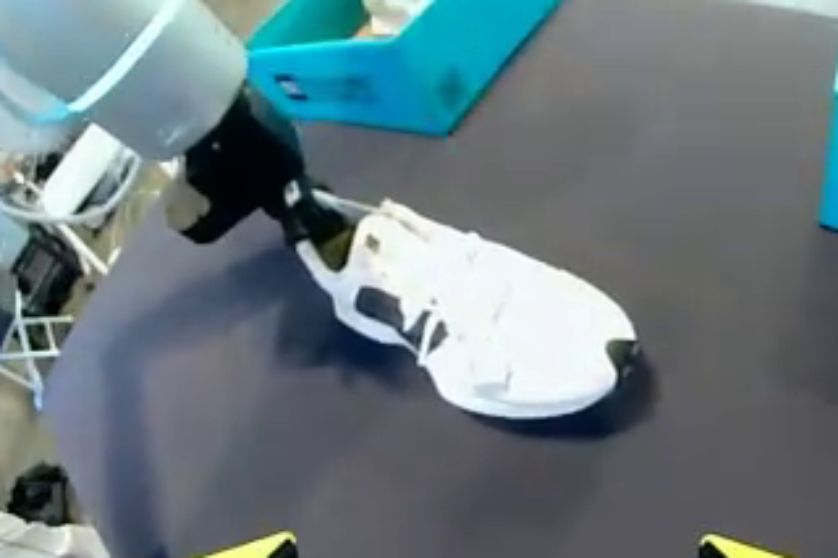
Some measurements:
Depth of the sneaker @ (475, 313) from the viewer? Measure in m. Roughly 0.377 m
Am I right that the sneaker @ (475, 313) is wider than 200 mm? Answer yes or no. No
